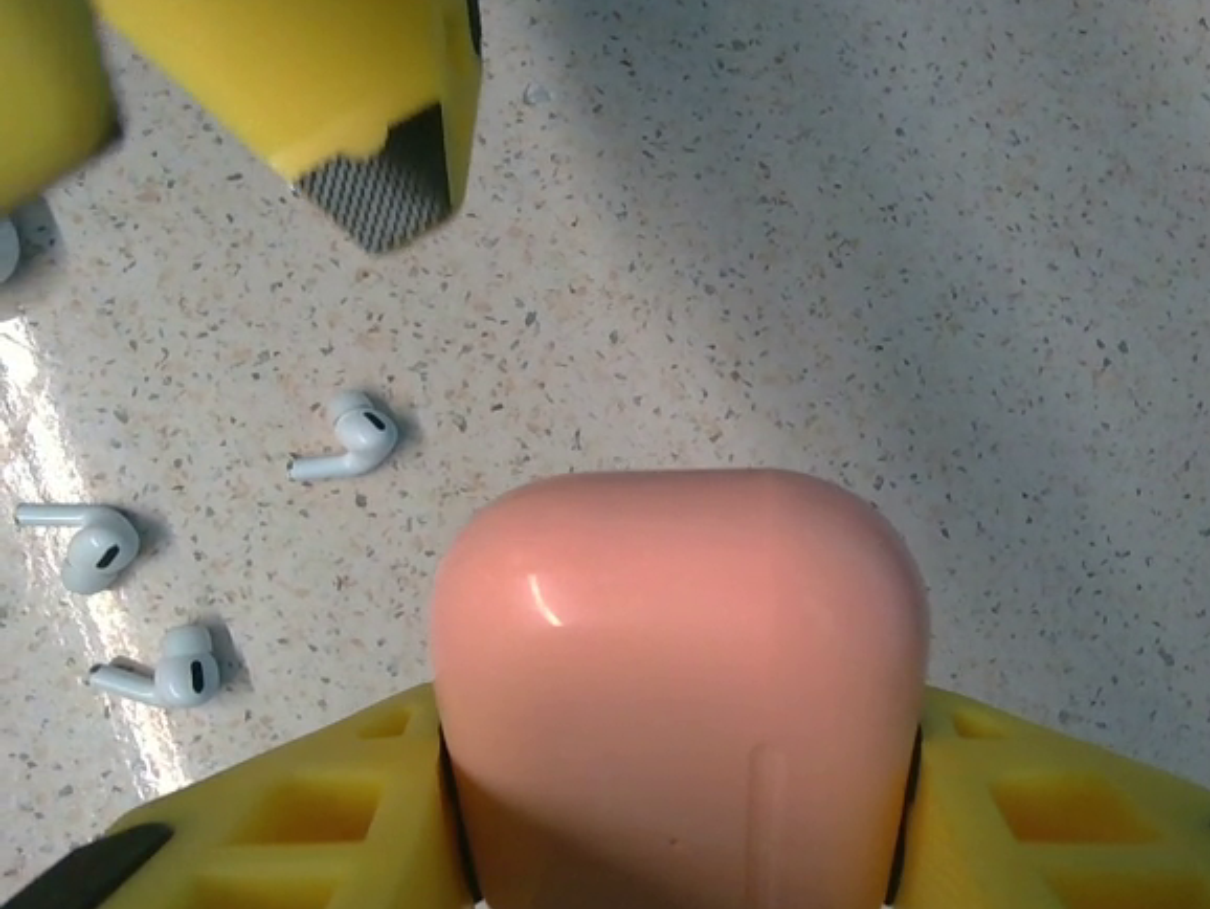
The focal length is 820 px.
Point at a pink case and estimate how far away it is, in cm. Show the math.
Position in the image: (681, 654)
Edges: (438, 698), (920, 698)
Size in the image = 920 - 438 = 482 px
True size ~ 4.0 cm
Distance from the camera = focal length * true size / size in the image = 820 * 4.0 / 482 = 6.8 cm
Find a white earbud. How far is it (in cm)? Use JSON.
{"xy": [105, 547], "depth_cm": 21.7}
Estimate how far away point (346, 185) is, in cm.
11.3
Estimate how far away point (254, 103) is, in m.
0.111
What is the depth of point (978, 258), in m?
0.283
